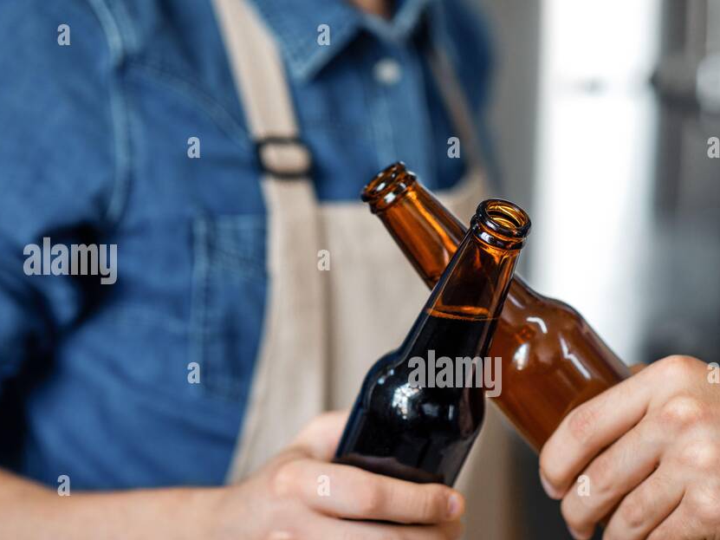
Q: What depth would a depth sensor at the camera report for the brown glass beer bottle located at <523, 326> (inches)? No need to be exact.
A: 32in.
Q: What depth would a depth sensor at the camera report for the second brown beer bottle located at <440, 363> (inches)? No need to be exact.
A: 30in.
Q: What depth would a depth sensor at the camera report for the denim shirt pocket (inches)? No need to be exact.
A: 37in.
